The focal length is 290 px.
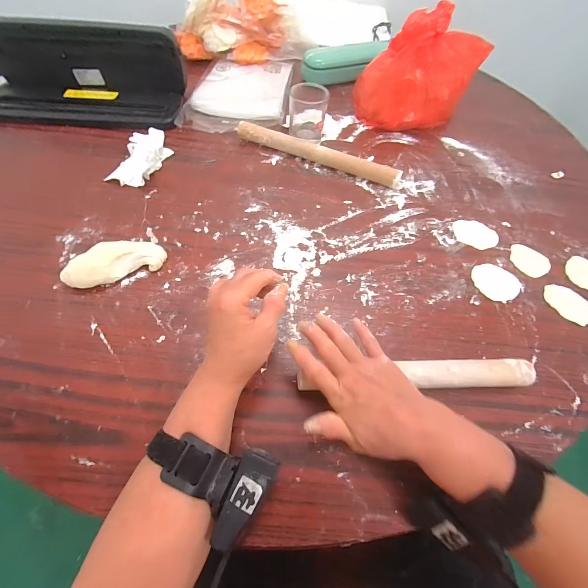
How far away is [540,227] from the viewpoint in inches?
18.80

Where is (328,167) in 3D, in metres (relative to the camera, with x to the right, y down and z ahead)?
(0.060, -0.222, 0.514)

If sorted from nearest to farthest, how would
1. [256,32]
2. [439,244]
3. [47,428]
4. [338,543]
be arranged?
[338,543] < [47,428] < [439,244] < [256,32]

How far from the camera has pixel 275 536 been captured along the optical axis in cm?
25.5

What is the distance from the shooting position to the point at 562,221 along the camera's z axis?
490 millimetres

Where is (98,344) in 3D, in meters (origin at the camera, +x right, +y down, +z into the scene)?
(-0.219, 0.056, 0.330)

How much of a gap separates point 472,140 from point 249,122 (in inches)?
17.86

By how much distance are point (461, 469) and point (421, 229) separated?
0.335 m

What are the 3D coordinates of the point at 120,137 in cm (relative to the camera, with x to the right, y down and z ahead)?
(-31.2, -28.1, 52.6)

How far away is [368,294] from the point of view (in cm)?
38.5

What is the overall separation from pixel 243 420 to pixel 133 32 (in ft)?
2.257

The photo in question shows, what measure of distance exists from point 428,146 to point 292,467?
0.605 metres

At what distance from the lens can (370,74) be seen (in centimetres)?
55.6

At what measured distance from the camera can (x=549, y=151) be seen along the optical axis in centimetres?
56.8

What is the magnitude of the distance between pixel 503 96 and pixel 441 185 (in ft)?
1.303

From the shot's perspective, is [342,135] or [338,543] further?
[342,135]

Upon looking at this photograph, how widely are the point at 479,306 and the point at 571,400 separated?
13.6cm

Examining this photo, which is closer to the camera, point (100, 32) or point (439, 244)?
point (439, 244)

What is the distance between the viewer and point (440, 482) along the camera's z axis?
230 mm

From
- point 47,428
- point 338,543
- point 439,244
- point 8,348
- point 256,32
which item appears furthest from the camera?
point 256,32

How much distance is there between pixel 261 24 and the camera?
663 mm

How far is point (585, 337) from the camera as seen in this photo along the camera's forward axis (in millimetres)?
375

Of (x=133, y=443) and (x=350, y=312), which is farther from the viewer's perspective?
(x=350, y=312)
